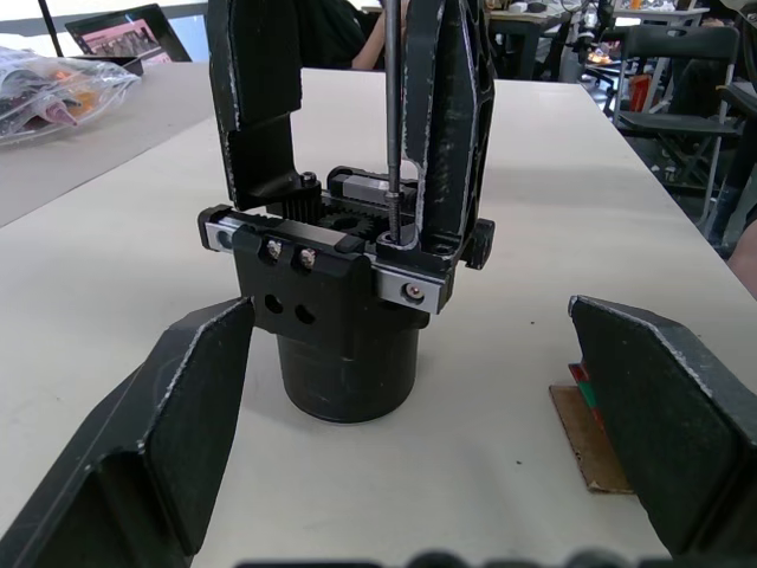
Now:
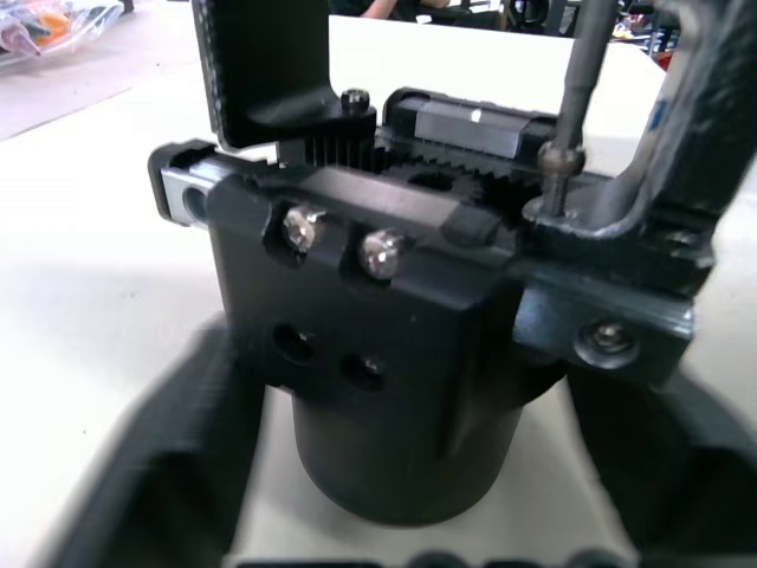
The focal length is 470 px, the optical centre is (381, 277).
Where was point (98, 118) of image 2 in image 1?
[128, 175]
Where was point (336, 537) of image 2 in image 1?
[308, 432]
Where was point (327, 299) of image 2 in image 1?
[288, 280]
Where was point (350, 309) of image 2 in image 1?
[299, 284]
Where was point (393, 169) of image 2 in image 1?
[328, 216]
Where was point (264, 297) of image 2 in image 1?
[260, 282]
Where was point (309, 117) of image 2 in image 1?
[282, 190]
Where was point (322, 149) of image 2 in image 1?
[291, 206]
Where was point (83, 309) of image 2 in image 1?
[140, 314]
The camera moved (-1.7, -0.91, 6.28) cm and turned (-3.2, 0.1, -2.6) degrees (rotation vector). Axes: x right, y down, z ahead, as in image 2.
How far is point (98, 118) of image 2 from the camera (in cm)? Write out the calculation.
Same point in image 1: (128, 175)
Lens distortion: small
Corrected for the turn = (128, 175) rotated by (3.2, -0.1, 2.6) degrees = (129, 135)
Parallax in x = 129 - 98 = 31 px
Pixels from centre = 129 - 381 = -252 px
Depth = (focal length * move right - pixels from centre * move ahead) / parallax = (470 * (-1.7) - (-252) * 6.28) / 31 = (-799 - (-1582.56)) / 31 = 783.56 / 31 = 25.3 cm
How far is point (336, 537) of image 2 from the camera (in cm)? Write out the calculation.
Same point in image 1: (308, 432)
Lens distortion: small
Corrected for the turn = (308, 432) rotated by (3.2, -0.1, 2.6) degrees = (302, 400)
Parallax in y = 400 - 537 = -137 px
Pixels from centre = 400 - 277 = 123 px
Depth = (focal length * move down - pixels from centre * move ahead) / parallax = (470 * (-0.91) - 123 * 6.28) / (-137) = (-427.7 - 772.44) / (-137) = -1200.14 / (-137) = 8.8 cm
